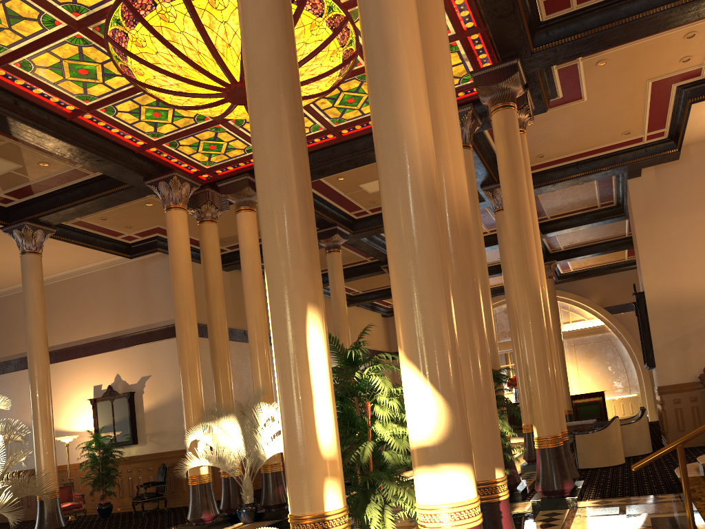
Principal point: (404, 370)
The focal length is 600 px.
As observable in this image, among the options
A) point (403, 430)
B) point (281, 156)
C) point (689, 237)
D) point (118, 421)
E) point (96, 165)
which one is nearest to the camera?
point (281, 156)

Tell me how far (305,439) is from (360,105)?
7120mm

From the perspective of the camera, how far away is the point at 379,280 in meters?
20.8

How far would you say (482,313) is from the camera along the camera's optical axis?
416 centimetres

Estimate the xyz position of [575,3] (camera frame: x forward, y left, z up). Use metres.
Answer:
(7.41, -2.12, 4.54)

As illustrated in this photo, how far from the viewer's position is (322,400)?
3.60 metres

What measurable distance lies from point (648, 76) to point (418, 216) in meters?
8.07

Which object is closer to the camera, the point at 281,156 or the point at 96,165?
the point at 281,156

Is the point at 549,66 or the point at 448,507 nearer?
the point at 448,507

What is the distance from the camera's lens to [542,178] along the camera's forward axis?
12.8 metres

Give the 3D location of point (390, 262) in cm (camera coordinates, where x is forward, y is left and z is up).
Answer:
(344, 6, 62)

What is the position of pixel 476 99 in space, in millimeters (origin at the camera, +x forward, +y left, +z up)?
(9321, -1131, 4228)

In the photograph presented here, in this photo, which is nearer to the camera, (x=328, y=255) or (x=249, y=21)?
(x=249, y=21)

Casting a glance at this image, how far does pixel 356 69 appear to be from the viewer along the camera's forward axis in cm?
815

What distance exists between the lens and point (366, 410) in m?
4.25

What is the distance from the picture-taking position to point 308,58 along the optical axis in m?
7.07

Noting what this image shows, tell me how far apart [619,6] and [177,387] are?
456 inches

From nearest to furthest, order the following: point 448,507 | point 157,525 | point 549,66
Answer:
point 448,507 < point 549,66 < point 157,525

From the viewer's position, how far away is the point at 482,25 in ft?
24.6

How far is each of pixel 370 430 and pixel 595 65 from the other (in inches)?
292

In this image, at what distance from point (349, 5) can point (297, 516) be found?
6.02 m

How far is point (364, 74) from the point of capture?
27.2 feet

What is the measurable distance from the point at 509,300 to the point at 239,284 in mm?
8051
